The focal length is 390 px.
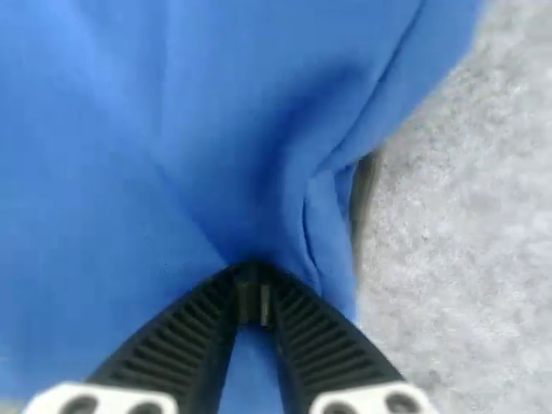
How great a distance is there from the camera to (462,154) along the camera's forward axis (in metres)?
0.156

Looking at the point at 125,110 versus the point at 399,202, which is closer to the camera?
the point at 125,110

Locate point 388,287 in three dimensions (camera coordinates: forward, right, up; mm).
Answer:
(169, 49, -35)

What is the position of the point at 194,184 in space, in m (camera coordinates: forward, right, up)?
(0.136, -0.028, 0.008)

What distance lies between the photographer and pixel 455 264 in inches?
6.61

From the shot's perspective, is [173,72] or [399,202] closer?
[173,72]

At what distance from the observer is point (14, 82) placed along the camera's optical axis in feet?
0.415

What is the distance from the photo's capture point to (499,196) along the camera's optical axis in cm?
16.1

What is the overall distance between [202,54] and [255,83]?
18 millimetres

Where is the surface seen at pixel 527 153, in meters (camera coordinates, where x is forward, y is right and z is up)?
(0.157, 0.102, 0.022)

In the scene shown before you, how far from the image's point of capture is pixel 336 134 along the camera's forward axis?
12.4cm

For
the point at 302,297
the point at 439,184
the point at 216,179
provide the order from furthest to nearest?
the point at 439,184
the point at 216,179
the point at 302,297

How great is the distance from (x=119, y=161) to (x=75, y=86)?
0.088 ft

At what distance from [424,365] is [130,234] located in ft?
0.466

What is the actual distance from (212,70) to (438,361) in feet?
0.522

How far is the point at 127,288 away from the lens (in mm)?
144

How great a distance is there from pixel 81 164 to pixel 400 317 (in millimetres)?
142

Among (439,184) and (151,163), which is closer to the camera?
(151,163)

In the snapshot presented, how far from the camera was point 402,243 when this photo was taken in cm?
16.4

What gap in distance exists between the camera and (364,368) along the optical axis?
3.37 inches

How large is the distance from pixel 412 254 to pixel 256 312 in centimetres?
7.7

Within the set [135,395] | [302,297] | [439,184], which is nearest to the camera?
[135,395]

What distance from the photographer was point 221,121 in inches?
5.04
